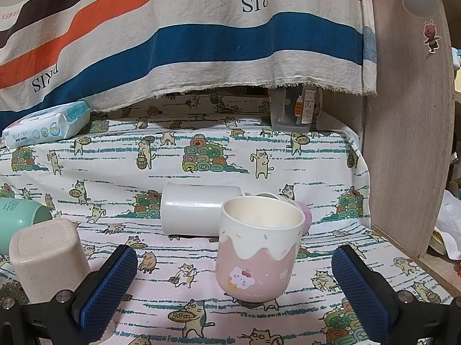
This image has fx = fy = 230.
If you swept your eyes up from the bottom edge of the picture, which of the white cup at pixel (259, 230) or the wipes pack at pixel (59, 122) would you come to first? Format: JSON
Answer:
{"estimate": "the white cup"}
Which horizontal direction in the camera image points from the white cup toward the wipes pack: right or left? Format: JSON
Answer:
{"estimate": "left"}
With pixel columns counted from the left edge, is the centre column minus the wipes pack's column negative or positive? Format: JSON
Answer:
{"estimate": "positive"}
